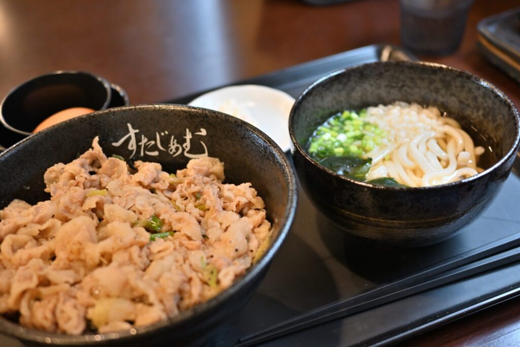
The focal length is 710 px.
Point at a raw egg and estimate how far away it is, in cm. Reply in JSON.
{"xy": [62, 117], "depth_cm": 57.1}
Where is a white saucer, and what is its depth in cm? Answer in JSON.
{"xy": [253, 108], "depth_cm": 61.5}
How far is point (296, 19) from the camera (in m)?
0.802
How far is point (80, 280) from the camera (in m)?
0.400
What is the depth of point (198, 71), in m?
0.717
